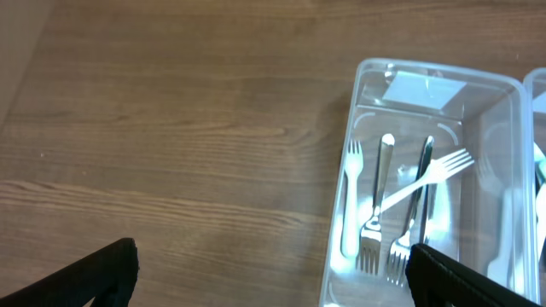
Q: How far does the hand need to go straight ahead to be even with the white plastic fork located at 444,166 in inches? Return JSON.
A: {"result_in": 10.5}
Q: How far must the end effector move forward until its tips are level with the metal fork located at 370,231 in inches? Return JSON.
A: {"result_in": 8.3}
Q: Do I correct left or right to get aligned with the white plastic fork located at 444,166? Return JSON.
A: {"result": "right"}
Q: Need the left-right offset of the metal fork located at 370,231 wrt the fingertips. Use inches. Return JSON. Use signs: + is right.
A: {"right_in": 5.0}
